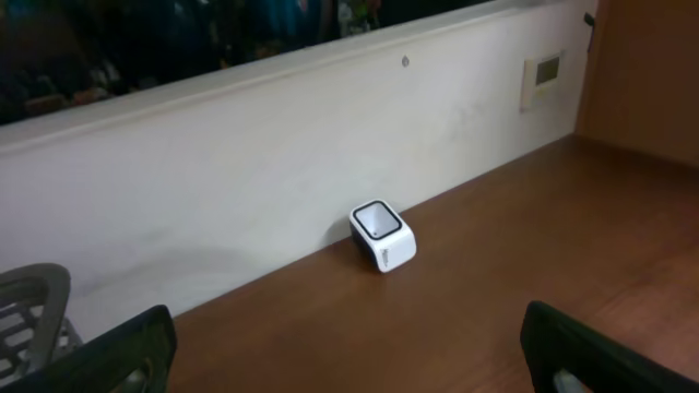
pixel (497,143) range from camera (millimeters): 894
pixel (119,210) distance from lens (millimeters): 552
pixel (213,219) or pixel (104,338) in front: pixel (104,338)
